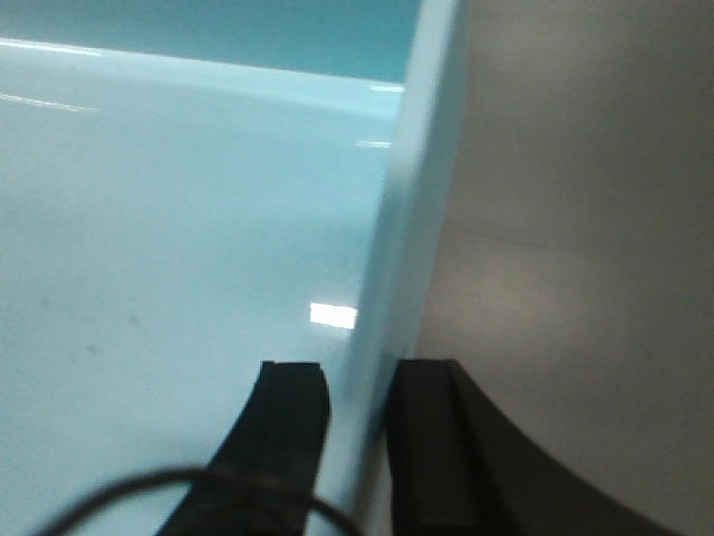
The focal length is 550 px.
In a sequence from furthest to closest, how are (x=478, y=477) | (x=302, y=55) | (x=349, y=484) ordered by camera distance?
1. (x=302, y=55)
2. (x=349, y=484)
3. (x=478, y=477)

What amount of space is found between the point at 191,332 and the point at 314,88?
0.364 ft

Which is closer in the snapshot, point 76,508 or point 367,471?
point 367,471

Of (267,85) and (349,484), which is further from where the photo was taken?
(267,85)

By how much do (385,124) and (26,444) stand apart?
0.628 ft

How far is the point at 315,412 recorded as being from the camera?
9.3 centimetres

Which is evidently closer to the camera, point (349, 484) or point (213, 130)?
point (349, 484)

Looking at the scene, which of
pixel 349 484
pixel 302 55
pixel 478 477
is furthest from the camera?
pixel 302 55

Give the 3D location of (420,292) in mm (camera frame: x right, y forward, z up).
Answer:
(26, 222, -17)

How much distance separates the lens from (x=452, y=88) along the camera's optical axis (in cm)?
14.7

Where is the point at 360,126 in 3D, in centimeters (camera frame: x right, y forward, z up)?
(0.2, 22.6, 5.0)

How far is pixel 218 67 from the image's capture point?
227 millimetres

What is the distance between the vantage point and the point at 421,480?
0.083 m

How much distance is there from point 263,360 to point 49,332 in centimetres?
8.9

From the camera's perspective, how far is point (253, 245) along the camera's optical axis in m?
0.226

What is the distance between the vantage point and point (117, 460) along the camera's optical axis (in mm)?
218

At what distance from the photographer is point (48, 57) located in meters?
0.223

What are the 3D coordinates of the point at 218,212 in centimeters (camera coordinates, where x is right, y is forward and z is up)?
(-5.7, 22.7, 1.5)

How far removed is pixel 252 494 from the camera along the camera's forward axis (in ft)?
0.239

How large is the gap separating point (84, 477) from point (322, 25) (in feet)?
0.641

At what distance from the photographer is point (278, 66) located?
22.2cm

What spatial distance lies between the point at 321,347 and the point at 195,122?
105mm
